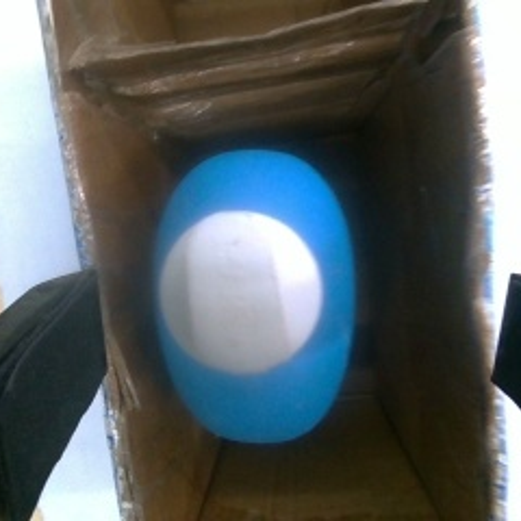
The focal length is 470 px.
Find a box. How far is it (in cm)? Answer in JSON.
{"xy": [333, 81], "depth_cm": 16.5}
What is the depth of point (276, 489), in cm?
19.2
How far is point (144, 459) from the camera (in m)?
0.14
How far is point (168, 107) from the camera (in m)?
0.17
